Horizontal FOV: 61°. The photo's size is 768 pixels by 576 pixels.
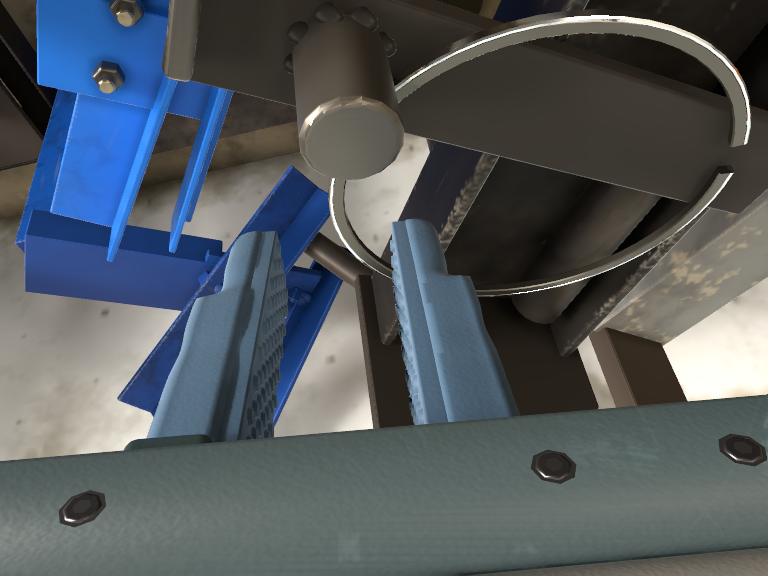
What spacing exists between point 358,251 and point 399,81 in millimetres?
70

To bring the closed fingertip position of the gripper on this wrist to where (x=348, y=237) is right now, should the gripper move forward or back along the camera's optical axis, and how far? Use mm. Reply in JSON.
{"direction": "forward", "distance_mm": 45}

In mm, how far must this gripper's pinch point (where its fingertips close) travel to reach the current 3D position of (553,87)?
71

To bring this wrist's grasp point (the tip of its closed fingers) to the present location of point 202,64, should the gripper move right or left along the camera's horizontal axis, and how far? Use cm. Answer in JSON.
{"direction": "left", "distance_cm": 3.0}

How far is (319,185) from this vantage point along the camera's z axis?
852 millimetres

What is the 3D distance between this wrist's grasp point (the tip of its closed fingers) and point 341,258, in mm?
408

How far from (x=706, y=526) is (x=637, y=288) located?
0.308 metres

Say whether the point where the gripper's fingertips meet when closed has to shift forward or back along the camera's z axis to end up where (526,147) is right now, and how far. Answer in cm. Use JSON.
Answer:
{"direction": "forward", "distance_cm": 2.1}

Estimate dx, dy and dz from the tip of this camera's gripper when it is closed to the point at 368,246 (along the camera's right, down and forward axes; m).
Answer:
(-0.007, -0.042, 0.612)

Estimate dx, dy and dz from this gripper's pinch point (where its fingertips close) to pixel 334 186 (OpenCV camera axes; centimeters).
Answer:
(-0.3, -2.2, 2.3)

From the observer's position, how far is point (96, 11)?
0.365 metres

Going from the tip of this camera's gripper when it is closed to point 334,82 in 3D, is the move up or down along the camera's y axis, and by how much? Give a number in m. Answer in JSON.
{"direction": "up", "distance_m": 0.034}

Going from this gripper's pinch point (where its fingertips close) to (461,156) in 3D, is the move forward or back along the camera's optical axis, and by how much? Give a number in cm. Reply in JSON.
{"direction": "forward", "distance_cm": 4.9}

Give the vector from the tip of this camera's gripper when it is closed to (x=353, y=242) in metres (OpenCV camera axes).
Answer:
(0.002, -0.008, 0.047)

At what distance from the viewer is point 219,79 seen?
155 millimetres

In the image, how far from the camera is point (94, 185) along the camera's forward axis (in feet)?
1.541

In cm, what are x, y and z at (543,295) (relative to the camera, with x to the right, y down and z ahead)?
(6.7, 0.3, 27.6)

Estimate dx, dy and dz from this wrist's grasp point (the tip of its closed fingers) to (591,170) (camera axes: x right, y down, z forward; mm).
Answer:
(73, -28, 32)

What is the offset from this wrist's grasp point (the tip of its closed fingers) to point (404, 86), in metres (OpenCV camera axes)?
(0.016, -0.042, -0.006)
